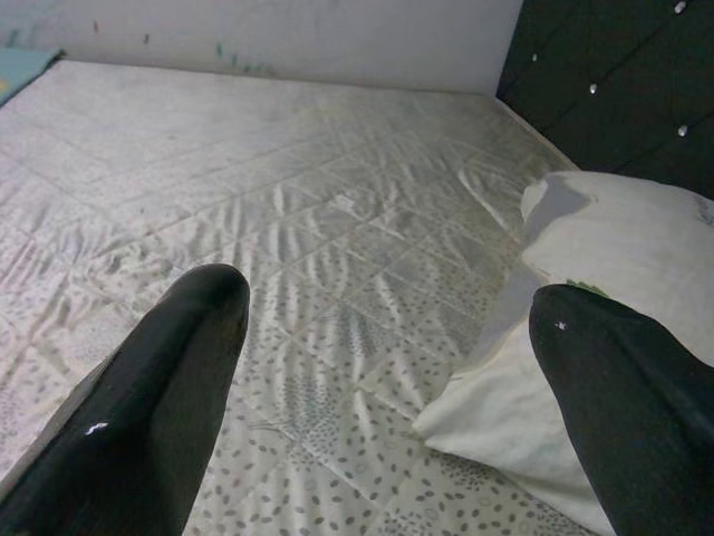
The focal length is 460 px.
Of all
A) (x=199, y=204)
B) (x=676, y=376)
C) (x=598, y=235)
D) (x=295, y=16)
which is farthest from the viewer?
(x=295, y=16)

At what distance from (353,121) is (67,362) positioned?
0.838m

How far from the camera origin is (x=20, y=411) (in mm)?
428

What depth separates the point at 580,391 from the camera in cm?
8.3

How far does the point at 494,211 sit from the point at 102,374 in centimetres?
86.6

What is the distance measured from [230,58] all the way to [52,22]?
425 mm

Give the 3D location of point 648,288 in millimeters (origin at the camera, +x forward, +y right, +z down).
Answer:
(456, 286, 19)

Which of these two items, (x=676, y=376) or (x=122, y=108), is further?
(x=122, y=108)

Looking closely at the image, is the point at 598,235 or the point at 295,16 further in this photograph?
the point at 295,16

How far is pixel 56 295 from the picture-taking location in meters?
0.545

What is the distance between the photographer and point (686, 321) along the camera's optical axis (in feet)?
1.402

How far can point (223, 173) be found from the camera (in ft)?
2.701

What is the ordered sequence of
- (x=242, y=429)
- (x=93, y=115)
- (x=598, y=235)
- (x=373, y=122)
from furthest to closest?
(x=373, y=122) > (x=93, y=115) > (x=598, y=235) > (x=242, y=429)

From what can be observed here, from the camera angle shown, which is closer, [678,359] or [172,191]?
[678,359]

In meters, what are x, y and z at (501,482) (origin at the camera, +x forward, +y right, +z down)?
(0.443, 0.134, 0.208)

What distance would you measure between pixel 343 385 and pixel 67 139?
28.78 inches

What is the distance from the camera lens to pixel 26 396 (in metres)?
0.440

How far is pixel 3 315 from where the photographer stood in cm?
51.2

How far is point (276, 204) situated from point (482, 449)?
0.515 meters

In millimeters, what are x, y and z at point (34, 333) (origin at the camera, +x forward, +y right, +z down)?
(499, -364, 71)

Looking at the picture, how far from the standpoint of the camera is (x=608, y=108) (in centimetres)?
99.0

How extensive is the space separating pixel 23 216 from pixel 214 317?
2.427 ft

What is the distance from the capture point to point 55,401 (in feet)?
1.445
